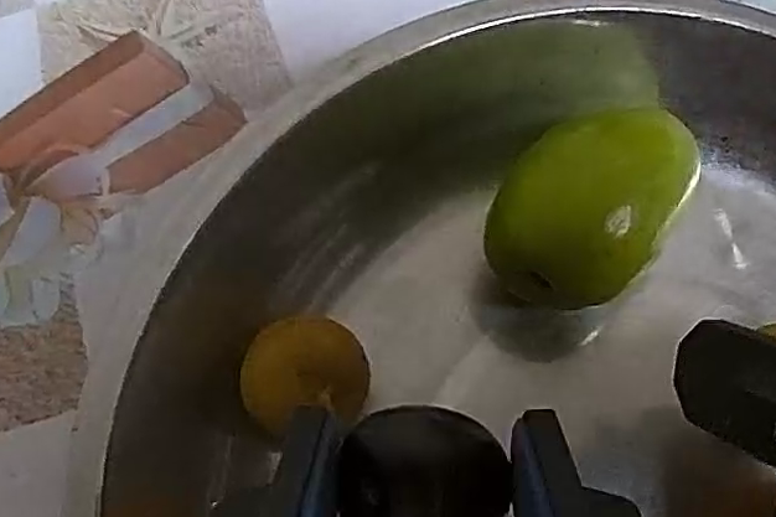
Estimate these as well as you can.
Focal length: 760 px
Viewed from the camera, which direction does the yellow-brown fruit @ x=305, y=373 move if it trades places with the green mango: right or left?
Right
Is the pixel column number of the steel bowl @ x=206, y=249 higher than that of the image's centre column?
No
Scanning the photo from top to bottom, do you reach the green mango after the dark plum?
No
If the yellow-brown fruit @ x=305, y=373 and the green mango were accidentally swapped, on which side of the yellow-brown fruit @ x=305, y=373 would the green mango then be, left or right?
Left
